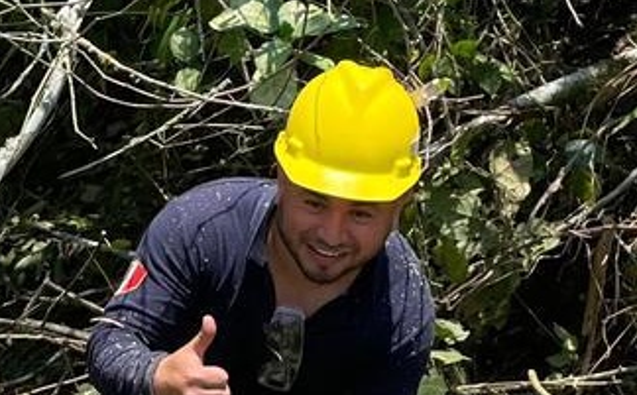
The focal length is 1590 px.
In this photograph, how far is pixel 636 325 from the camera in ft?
9.61

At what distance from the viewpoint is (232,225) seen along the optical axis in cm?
233

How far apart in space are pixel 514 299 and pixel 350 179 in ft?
3.32

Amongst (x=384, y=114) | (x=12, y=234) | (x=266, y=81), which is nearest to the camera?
(x=384, y=114)

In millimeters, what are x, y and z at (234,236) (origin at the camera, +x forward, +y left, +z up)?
(2327, 122, -57)

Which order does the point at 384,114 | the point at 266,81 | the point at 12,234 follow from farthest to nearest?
the point at 12,234 > the point at 266,81 > the point at 384,114

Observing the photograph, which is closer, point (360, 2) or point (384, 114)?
point (384, 114)

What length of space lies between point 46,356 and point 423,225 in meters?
0.76

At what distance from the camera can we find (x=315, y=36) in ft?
8.64

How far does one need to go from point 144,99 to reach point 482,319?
847 millimetres

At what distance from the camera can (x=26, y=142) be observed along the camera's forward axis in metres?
2.34

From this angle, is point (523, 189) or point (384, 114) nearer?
point (384, 114)

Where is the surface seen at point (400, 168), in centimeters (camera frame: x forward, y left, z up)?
(217, -11, 4)

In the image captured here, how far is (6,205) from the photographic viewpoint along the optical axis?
10.7 feet

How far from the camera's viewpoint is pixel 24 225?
121 inches

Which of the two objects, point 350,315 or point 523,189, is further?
point 523,189

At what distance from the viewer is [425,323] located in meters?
2.38

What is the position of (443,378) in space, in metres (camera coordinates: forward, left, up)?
(2.73, -0.21, -0.31)

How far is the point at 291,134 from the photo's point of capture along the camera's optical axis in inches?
85.8

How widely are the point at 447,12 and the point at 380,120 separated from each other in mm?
692

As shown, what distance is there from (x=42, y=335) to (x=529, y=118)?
949 millimetres

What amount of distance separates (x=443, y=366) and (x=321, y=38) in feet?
1.98

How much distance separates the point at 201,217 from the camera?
7.69 feet
